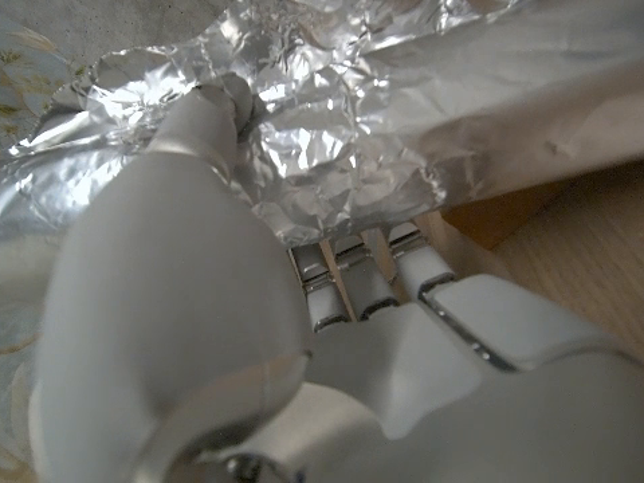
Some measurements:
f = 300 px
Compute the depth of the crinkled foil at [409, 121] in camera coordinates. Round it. 4 in.
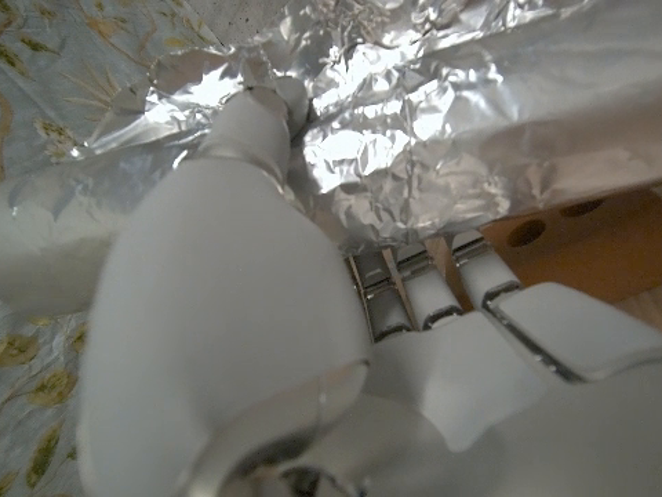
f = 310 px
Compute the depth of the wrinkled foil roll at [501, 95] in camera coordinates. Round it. 3 in.
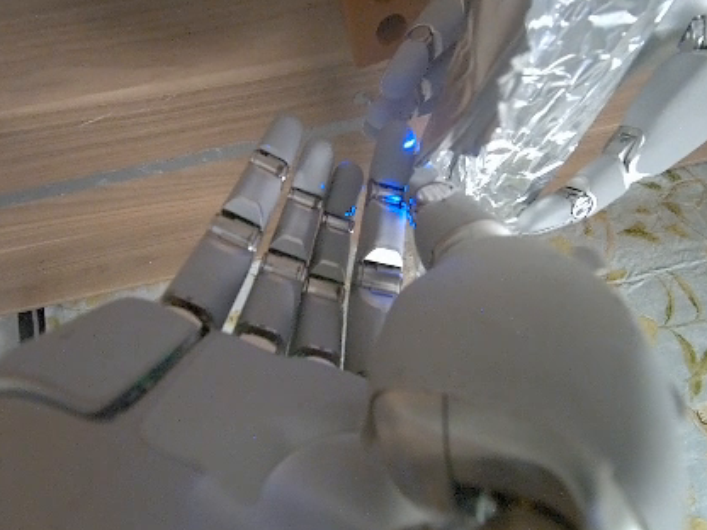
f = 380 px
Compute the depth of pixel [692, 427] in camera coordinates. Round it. 18 in.
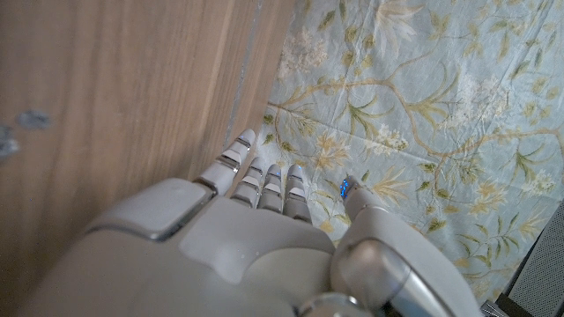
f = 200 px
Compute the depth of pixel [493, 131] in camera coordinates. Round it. 18 in.
